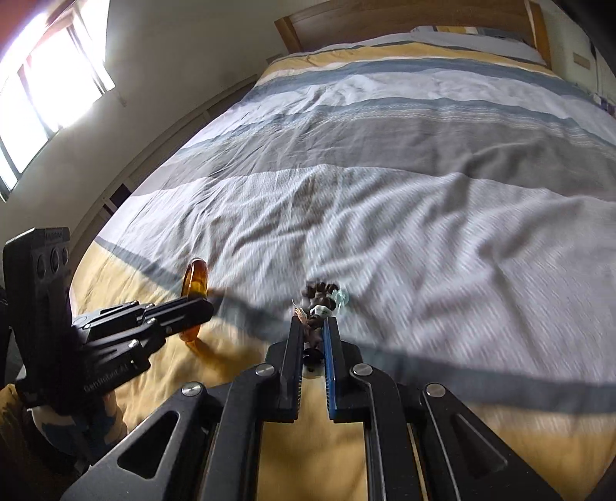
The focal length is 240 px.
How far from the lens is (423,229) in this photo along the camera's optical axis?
0.589 feet

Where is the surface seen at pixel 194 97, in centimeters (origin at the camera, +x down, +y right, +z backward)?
(-117.5, -84.9, -123.1)

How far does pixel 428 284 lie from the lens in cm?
15.0

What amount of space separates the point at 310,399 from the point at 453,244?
0.151m

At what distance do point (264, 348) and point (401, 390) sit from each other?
117 mm

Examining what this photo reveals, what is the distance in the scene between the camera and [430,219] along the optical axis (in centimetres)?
18.2

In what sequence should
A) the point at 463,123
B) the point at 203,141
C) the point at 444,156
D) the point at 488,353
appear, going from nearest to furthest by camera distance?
the point at 488,353 → the point at 444,156 → the point at 463,123 → the point at 203,141

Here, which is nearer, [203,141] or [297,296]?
[297,296]

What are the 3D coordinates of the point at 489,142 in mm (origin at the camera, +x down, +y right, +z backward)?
(-149, 217, -205)

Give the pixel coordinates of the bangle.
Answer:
(194,279)

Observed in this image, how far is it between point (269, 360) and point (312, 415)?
0.073 m

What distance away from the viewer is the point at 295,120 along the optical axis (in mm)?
434

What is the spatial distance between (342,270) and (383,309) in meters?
0.047

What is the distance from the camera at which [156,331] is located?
0.124 meters

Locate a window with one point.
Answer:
(46, 77)

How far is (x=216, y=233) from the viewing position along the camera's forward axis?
0.899 feet

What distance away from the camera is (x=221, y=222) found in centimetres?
28.3

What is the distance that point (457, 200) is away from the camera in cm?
18.0

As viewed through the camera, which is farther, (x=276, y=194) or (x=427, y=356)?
(x=276, y=194)
